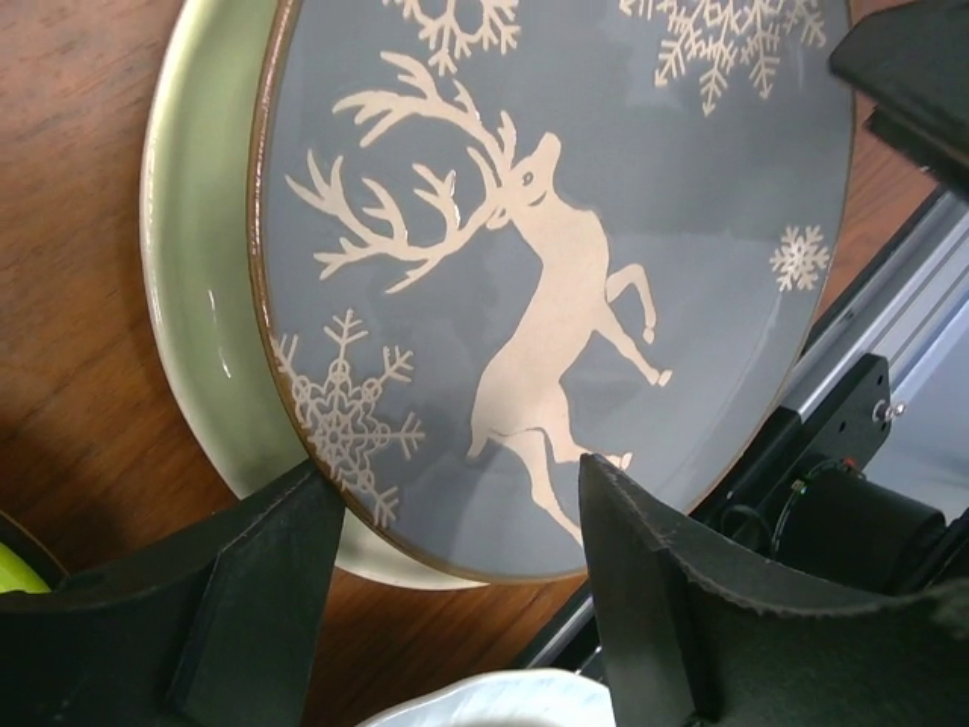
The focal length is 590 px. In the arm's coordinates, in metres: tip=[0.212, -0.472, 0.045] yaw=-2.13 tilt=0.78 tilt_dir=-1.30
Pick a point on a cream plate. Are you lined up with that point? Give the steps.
Cream plate: at (197, 144)
Going straight down, the gripper lands at: (449, 457)
Error right in the image ≈ -0.050 m
Error up in the image ≈ 0.074 m
Image right, in the arm's axes = (cos(yaw), sin(yaw)) = (cos(-2.13), sin(-2.13)) = (-0.531, -0.848)
Image up, in the arm's axes = (-sin(yaw), cos(yaw)) = (0.848, -0.531)
Move = error right * image right + error up * image up = -0.050 * (-0.531, -0.848) + 0.074 * (0.848, -0.531) = (0.089, 0.003) m
Goal = tip + move = (0.212, -0.472) + (0.089, 0.003) = (0.301, -0.469) m
Length of the move = sqrt(0.089^2 + 0.003^2) = 0.089 m
Lined up (within 0.02 m)? 0.089 >= 0.02, so no
